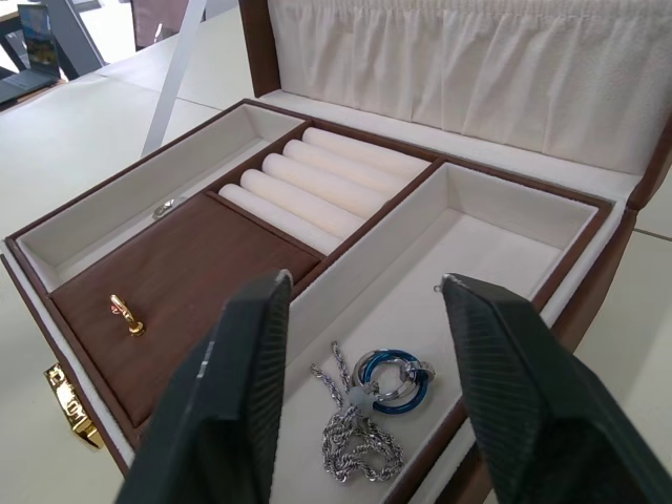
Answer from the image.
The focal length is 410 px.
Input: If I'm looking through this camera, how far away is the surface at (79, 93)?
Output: 0.558 m, roughly.
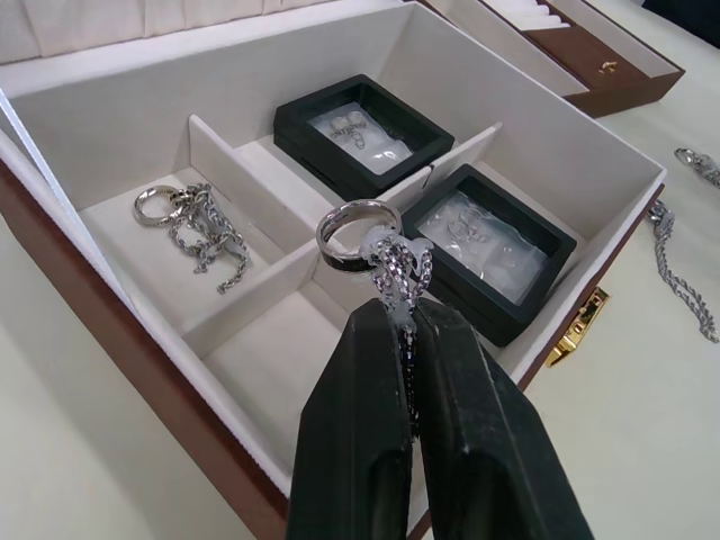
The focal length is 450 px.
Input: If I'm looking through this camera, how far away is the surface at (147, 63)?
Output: 0.155 m, roughly.
